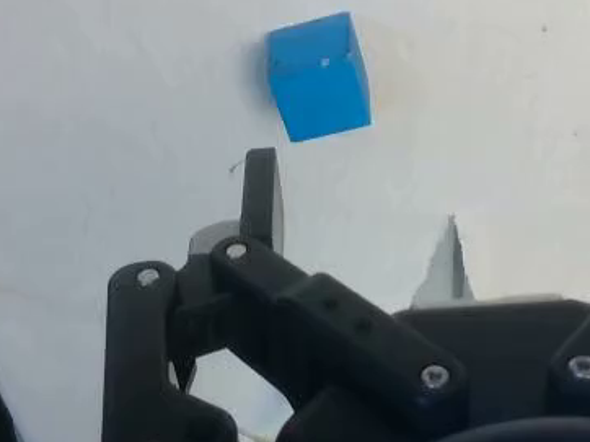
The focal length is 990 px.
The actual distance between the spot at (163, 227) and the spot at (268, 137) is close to 11.1 centimetres.
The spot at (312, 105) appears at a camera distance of 57.5 centimetres.
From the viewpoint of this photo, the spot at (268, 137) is 65.7 centimetres away.
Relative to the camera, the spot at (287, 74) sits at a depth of 56.3 centimetres.
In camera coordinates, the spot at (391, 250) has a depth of 72.3 centimetres.
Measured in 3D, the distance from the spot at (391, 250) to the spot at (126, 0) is 25.9 centimetres.
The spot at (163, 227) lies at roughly 71.3 centimetres from the camera.
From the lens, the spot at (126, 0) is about 59.5 centimetres away.
